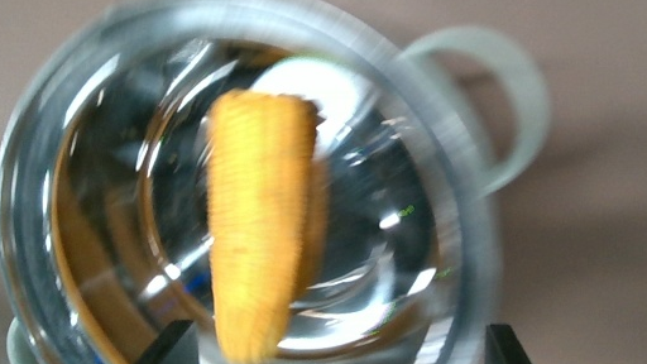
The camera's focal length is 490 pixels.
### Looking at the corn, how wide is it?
Around 6.4 cm, I'd say.

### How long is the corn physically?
around 13.9 cm

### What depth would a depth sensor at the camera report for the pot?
About 21.4 cm from the camera.

